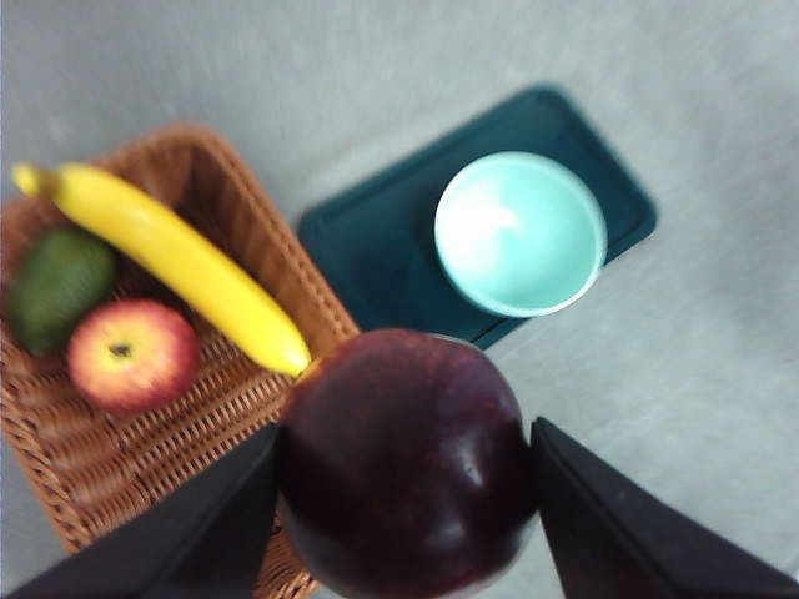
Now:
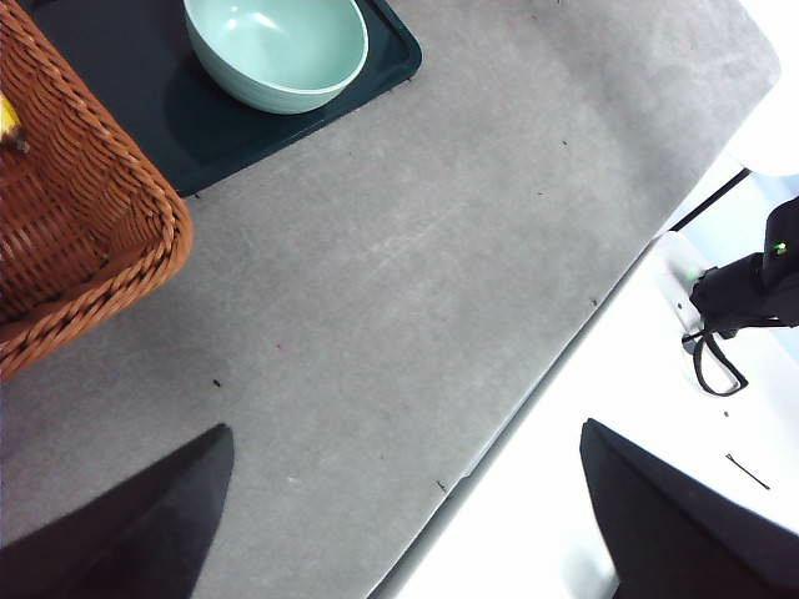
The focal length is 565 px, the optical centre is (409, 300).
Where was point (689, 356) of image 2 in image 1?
out of view
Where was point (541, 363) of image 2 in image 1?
hidden
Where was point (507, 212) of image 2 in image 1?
[747, 386]
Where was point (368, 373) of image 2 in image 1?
hidden
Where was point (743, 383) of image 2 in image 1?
out of view
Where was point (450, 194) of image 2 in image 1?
[680, 368]
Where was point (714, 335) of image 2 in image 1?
out of view
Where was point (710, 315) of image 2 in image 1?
out of view
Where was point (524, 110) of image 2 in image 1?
[777, 258]
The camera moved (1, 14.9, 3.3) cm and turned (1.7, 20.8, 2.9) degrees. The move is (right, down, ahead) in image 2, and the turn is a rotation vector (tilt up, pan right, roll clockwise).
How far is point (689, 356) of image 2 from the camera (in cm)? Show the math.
In image 1: out of view, so can't triangulate
Estimated depth ≈ 52.2 cm
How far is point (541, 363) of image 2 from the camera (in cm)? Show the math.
In image 1: hidden, so can't triangulate
Estimated depth ≈ 44.6 cm
